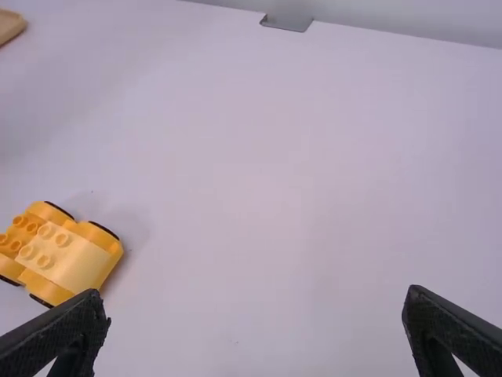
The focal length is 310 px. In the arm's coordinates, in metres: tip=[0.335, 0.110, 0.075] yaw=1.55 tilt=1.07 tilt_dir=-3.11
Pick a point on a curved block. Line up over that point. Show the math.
Curved block: pixel (73, 256)
Spot straight below the gripper: (273, 355)
Error right in the picture ≈ -0.124 m
Error up in the picture ≈ 0.054 m
Picture right, in the arm's axes = (cos(yaw), sin(yaw)) = (cos(1.55), sin(1.55)) = (0.021, 1.000)
Picture up, in the arm's axes = (-sin(yaw), cos(yaw)) = (-1.000, 0.021)
Move = error right × picture right + error up × picture up = -0.124 × (0.021, 1.000) + 0.054 × (-1.000, 0.021) = (-0.057, -0.123) m
Goal = tip + move = (0.335, 0.110) + (-0.057, -0.123) = (0.278, -0.013) m
Length of the move = √((-0.057)² + (-0.123)²) = 0.136 m
Lined up before the move (within 0.02 m)? 0.136 ≥ 0.02, so no
